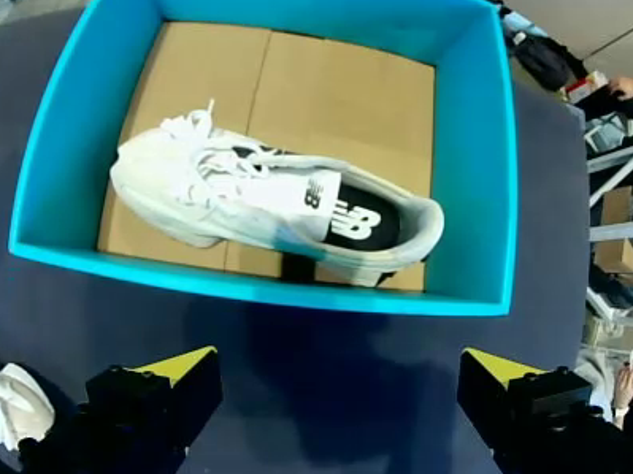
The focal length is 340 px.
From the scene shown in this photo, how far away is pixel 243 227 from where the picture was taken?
0.776 feet

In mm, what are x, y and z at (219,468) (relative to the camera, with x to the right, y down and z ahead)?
(-115, 262, 302)

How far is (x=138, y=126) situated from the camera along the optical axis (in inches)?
12.33

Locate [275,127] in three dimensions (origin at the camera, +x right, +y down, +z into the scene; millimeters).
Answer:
(-44, -115, 337)

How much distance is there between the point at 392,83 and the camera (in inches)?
14.25

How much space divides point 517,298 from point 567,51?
1.963m

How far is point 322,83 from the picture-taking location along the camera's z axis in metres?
0.349

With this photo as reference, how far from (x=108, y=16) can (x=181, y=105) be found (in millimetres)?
133

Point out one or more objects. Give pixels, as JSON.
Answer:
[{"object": "shoebox", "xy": [257, 276]}]

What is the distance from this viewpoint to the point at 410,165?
358 millimetres

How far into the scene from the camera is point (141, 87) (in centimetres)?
31.5

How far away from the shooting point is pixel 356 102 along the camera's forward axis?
353 millimetres

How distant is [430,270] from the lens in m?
0.339

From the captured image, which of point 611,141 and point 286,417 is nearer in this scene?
point 286,417

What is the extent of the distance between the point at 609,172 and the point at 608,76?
983mm

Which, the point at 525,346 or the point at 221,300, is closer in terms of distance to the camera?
the point at 221,300

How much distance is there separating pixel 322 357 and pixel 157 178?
23.3cm

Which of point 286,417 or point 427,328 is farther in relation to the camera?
point 427,328
